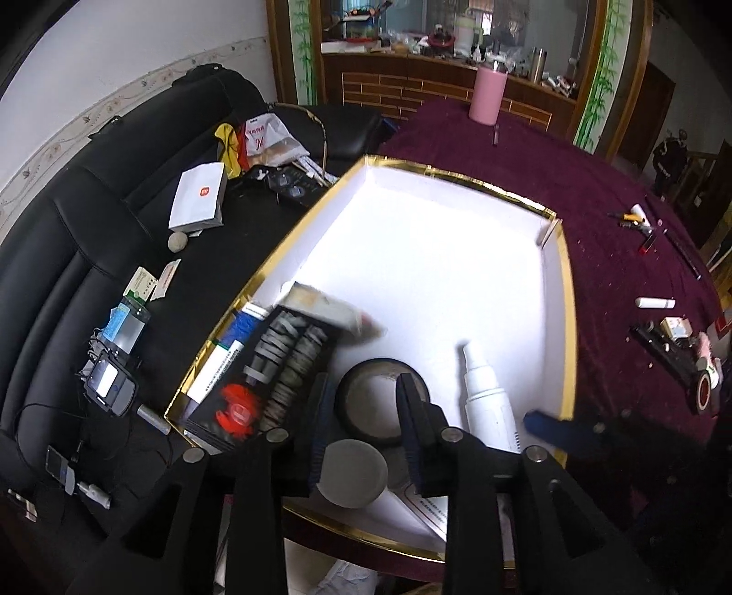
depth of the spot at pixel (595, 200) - 36.2 cm
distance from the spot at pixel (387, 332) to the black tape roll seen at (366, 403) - 6.2 cm
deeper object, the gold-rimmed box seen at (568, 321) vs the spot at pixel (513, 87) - The spot at pixel (513, 87)
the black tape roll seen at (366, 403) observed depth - 16.3 cm
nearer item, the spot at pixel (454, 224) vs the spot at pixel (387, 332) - The spot at pixel (387, 332)
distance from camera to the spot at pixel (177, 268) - 69.9 cm
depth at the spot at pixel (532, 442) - 15.2 cm
